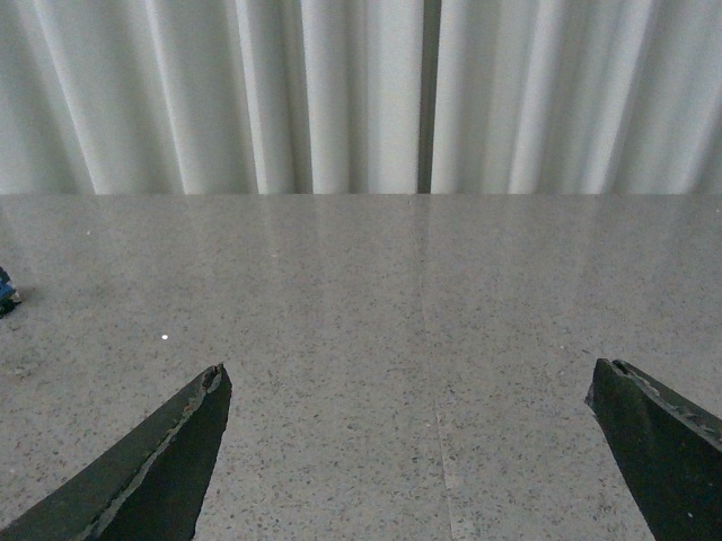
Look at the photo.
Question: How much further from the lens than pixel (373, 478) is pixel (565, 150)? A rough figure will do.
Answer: 40 cm

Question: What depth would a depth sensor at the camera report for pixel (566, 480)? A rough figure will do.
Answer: 26 cm

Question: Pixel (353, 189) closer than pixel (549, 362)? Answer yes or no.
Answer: no

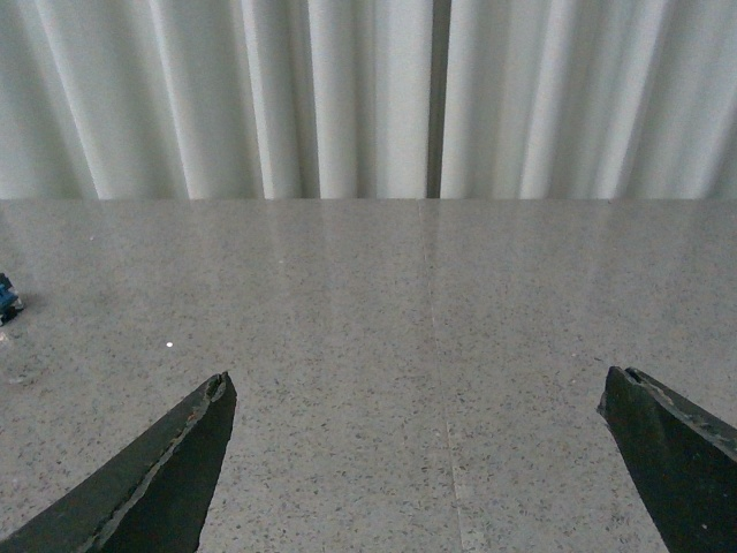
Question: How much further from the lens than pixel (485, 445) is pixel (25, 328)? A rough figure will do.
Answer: 11 cm

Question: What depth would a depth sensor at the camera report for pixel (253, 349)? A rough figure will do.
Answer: 37 cm

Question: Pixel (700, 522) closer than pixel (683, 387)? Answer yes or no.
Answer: yes

